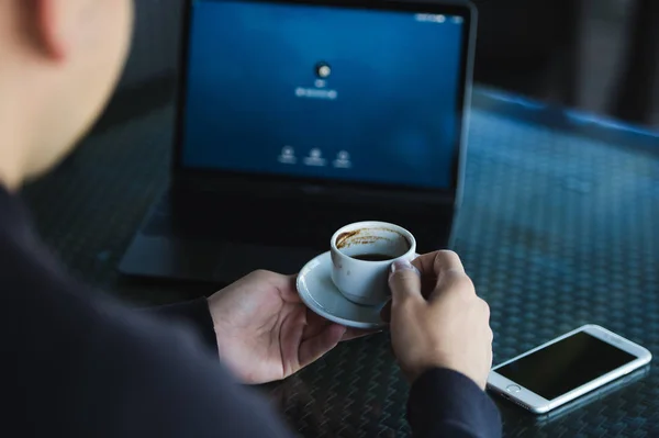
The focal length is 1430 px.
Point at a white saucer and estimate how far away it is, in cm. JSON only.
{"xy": [333, 298], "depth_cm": 114.8}
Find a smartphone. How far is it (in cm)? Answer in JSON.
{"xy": [567, 369], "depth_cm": 113.4}
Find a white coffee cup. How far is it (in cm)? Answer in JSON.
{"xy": [368, 259], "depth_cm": 115.6}
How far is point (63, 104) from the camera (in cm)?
81.7
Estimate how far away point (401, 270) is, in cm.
108.8
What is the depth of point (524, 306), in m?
1.230
